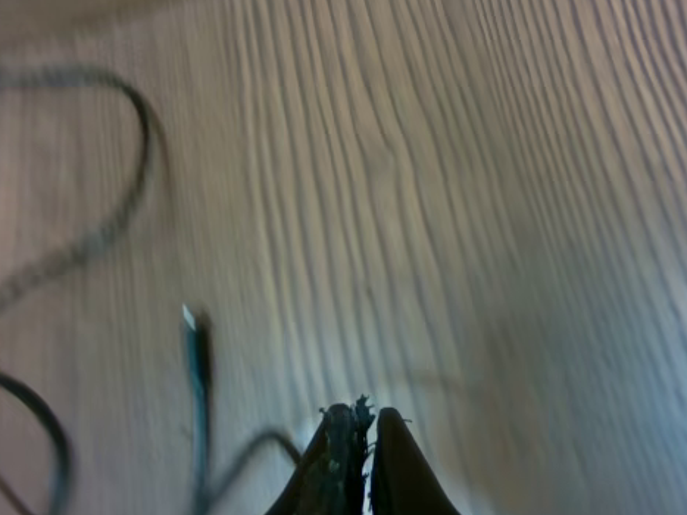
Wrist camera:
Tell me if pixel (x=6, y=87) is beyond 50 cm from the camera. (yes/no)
No.
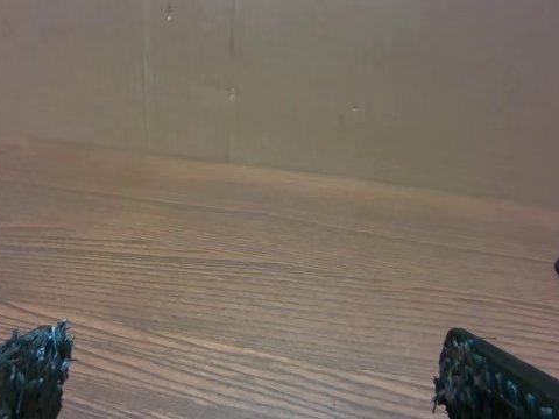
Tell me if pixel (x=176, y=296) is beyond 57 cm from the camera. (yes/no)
No.
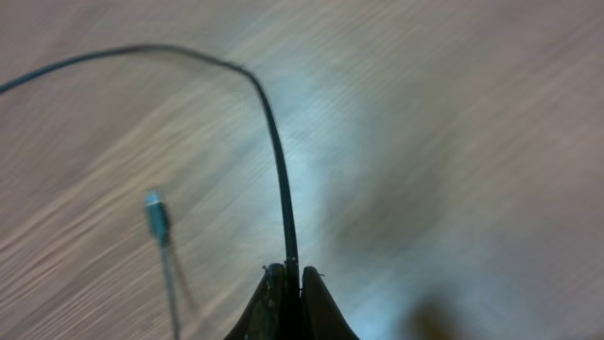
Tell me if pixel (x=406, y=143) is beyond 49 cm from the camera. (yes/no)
No.
